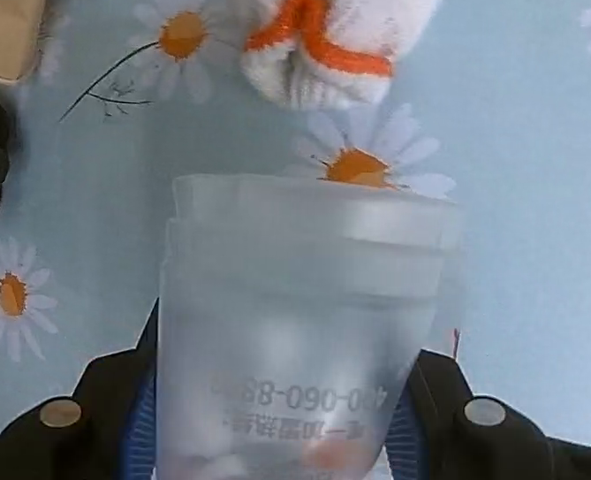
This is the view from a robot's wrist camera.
In this image, the depth of the spot at pixel x=31, y=462 is roughly 0.066 m.
The spot at pixel x=363, y=466 has a depth from the camera of 0.096 m.
The camera sees the spot at pixel x=295, y=422 at a depth of 0.088 m.
Judging by eye, the spot at pixel x=207, y=135 is 0.208 m from the camera.
Between the spot at pixel x=200, y=154 and the spot at pixel x=443, y=308, the one that lies farther from the camera is the spot at pixel x=200, y=154.
The distance from the camera to the spot at pixel x=173, y=128 comes out to 0.214 m.
